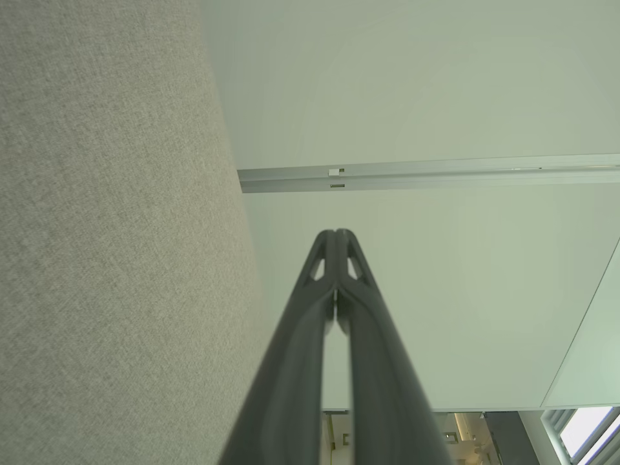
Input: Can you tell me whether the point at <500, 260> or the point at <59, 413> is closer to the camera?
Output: the point at <59, 413>
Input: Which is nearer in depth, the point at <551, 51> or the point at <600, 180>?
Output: the point at <551, 51>
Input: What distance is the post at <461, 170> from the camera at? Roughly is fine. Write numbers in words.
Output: sixty-five centimetres
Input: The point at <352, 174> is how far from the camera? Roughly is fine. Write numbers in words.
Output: sixty-nine centimetres
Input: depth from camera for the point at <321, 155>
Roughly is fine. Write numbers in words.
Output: sixty-eight centimetres
